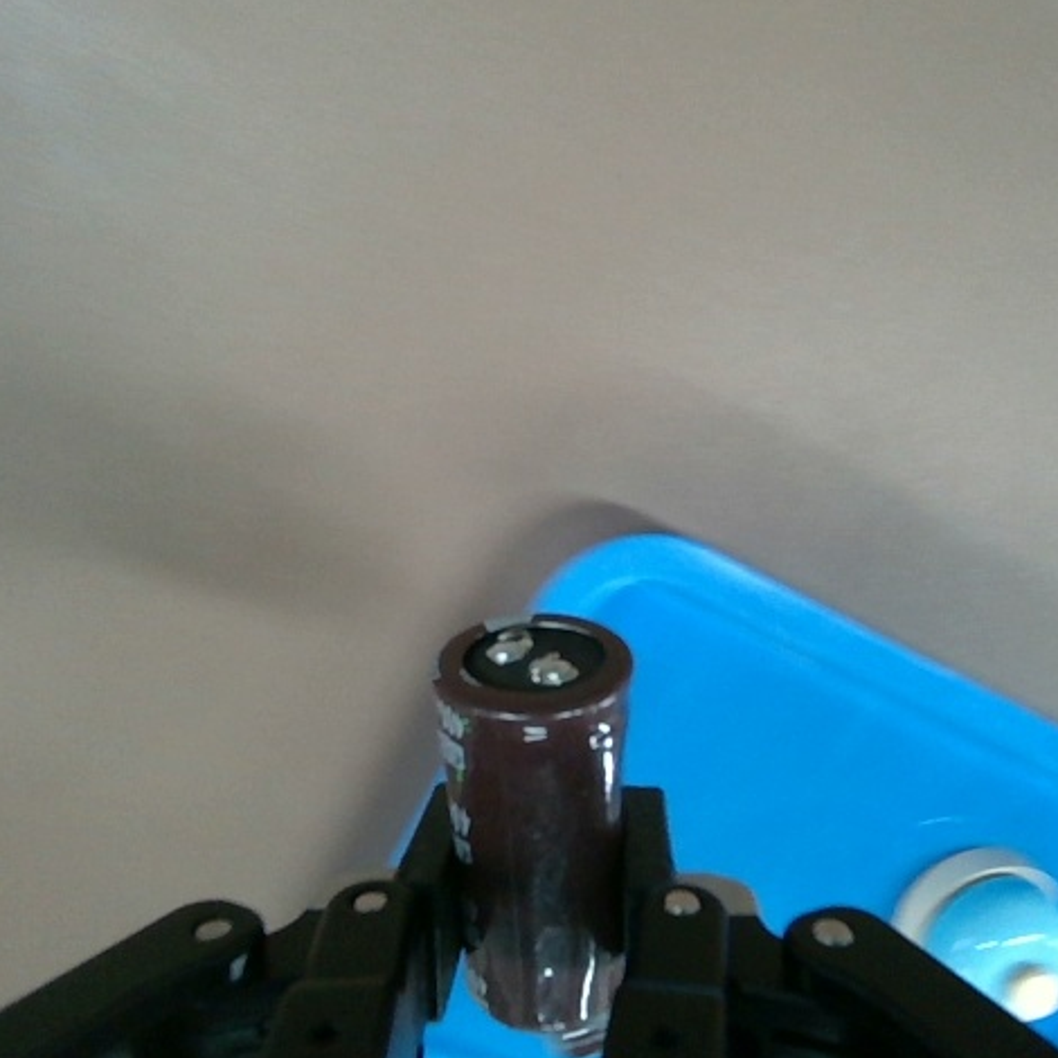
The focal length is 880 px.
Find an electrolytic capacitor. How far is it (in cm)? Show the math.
Location: (532, 689)
Edges: (453, 830), (619, 835)
Span in the image = √((619 − 453)² + (835 − 830)²) = 166 px
True span ≈ 2.5 cm
Distance from the camera = focal length × true span / span in the image = 880 × 2.5 / 166 = 13.3 cm
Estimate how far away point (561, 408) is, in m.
0.270
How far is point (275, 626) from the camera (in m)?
0.275
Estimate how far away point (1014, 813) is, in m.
0.340
